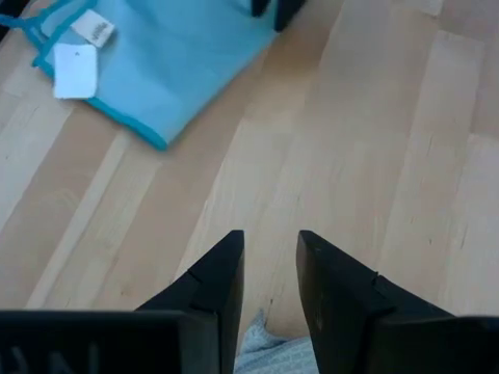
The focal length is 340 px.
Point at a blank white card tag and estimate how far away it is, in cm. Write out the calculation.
Pixel: (75, 57)
Edges: (55, 71), (97, 71)
Size in the image = 97 − 55 = 42 px
True size ≈ 3.6 cm
Distance from the camera = focal length × true size / size in the image = 340 × 3.6 / 42 = 29.1 cm
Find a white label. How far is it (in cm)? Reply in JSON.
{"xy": [90, 26], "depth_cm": 31.7}
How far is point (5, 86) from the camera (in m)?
0.30
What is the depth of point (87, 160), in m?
0.28
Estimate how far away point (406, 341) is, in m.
0.05
